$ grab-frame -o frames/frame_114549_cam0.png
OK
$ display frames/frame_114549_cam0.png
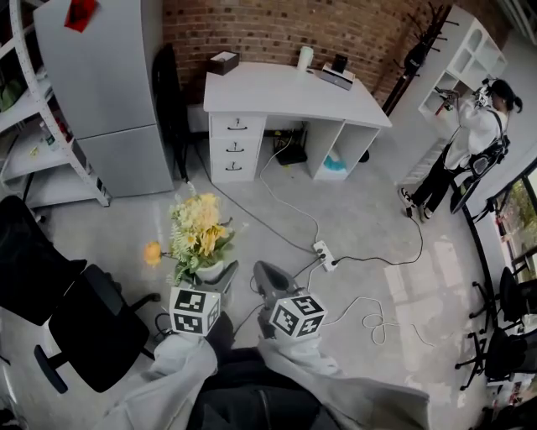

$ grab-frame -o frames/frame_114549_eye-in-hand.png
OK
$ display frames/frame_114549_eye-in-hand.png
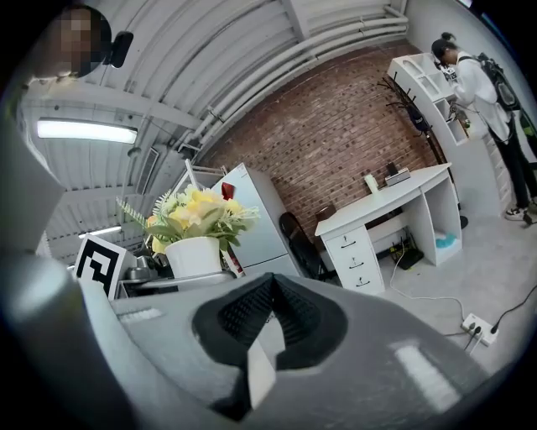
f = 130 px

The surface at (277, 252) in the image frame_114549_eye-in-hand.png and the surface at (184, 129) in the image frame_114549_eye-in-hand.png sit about 2.3 m from each other.
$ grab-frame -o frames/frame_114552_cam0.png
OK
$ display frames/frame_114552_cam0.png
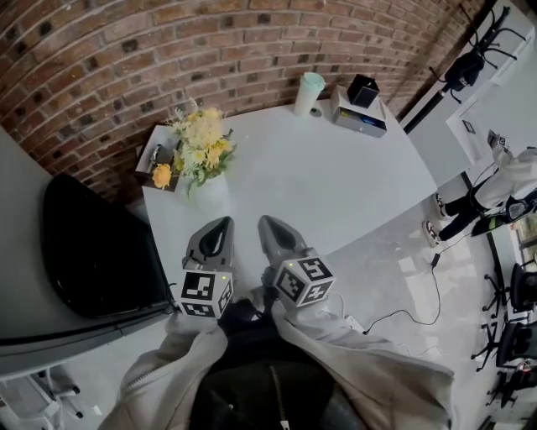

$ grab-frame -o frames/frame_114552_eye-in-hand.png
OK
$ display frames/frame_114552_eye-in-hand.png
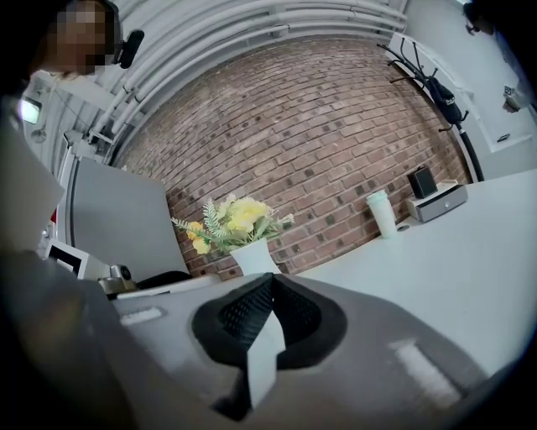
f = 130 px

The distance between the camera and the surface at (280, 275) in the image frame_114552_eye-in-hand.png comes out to 0.1 m.
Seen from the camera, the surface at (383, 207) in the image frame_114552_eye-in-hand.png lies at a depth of 0.4 m.
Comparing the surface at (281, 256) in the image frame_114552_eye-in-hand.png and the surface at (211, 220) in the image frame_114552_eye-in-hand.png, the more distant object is the surface at (281, 256) in the image frame_114552_eye-in-hand.png.
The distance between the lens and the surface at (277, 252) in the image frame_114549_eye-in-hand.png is 1.0 m.
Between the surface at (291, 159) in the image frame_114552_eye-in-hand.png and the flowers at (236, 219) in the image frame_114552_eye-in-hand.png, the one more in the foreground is the flowers at (236, 219) in the image frame_114552_eye-in-hand.png.
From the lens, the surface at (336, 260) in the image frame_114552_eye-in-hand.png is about 0.5 m away.
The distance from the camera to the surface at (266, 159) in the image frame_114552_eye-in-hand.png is 0.6 m.
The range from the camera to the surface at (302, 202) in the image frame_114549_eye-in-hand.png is 1.5 m.
